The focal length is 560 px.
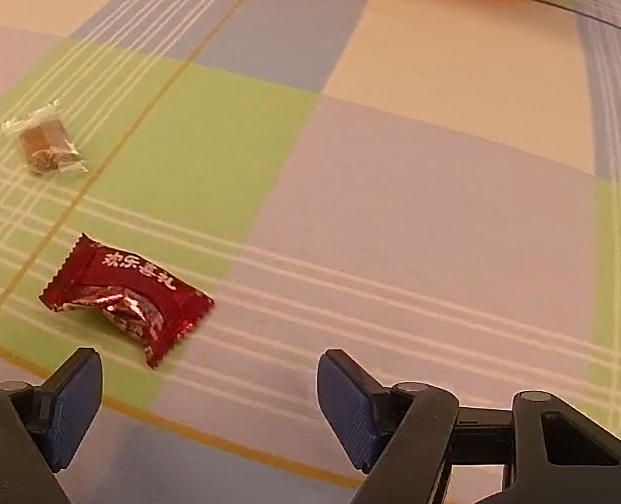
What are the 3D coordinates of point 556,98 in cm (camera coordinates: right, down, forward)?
(14.4, -8.4, 29.6)

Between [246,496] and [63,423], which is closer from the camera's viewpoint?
[63,423]

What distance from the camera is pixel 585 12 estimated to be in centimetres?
36.6

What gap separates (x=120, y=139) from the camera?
24.4 cm

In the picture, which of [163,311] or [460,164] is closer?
[163,311]

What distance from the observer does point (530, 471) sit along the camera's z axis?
0.231 feet

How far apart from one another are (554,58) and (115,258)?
287mm

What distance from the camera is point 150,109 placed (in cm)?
25.7

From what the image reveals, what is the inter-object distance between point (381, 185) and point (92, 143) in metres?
0.131

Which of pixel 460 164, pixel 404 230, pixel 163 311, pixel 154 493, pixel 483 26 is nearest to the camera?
pixel 154 493

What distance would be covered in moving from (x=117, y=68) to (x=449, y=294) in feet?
0.651

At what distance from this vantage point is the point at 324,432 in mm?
179

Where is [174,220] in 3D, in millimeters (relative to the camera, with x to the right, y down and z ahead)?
(-54, -12, 221)

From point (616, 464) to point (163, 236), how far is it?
0.182m

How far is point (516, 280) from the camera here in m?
0.222

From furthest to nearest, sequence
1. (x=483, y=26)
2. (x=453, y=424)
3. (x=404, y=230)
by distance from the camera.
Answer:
(x=483, y=26)
(x=404, y=230)
(x=453, y=424)

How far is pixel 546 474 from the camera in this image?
0.227 ft

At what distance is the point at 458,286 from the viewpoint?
0.218 meters

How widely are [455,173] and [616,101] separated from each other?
14.4 cm

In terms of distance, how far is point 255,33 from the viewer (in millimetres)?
300

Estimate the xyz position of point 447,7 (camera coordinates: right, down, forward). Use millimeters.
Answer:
(95, -156, 340)

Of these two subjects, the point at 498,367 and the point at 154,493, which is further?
the point at 498,367

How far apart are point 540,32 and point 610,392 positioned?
244mm
